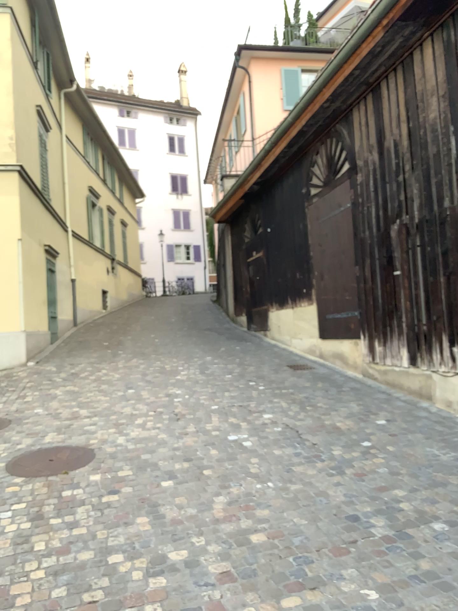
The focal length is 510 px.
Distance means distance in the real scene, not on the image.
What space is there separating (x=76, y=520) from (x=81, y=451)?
139 centimetres

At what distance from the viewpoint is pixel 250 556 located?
283cm

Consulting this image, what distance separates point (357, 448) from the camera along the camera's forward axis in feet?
14.8

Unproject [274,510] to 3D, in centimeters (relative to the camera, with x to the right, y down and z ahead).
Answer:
(29, 135, 335)

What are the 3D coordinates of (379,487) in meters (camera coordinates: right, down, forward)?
(1.07, 1.31, 3.68)

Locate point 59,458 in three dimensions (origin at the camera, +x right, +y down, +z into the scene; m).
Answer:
(-1.49, 1.35, 4.49)

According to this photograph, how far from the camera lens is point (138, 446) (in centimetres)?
477

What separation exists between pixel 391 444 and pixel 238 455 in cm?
138

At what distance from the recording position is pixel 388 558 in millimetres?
2750

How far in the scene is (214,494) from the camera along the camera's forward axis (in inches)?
144

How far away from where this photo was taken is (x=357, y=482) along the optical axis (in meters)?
3.77

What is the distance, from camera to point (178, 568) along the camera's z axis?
2748mm

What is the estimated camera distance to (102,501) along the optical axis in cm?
359

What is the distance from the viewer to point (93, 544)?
3021 millimetres
